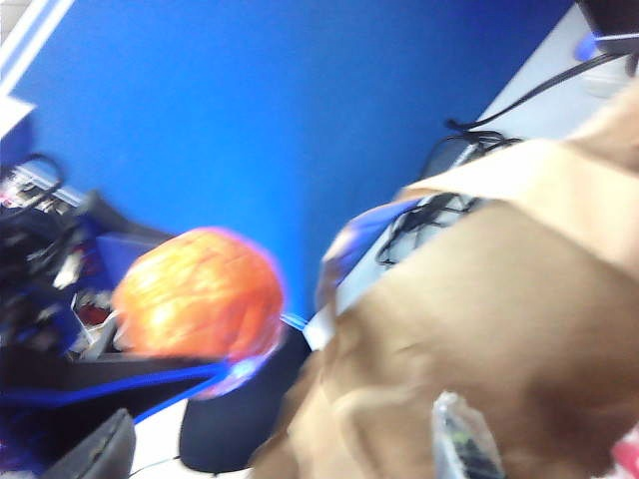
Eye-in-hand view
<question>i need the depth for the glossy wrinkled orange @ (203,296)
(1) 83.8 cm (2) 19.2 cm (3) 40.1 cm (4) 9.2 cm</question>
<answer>(2)</answer>
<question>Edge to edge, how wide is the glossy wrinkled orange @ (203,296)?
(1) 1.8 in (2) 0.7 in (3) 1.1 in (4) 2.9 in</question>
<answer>(4)</answer>
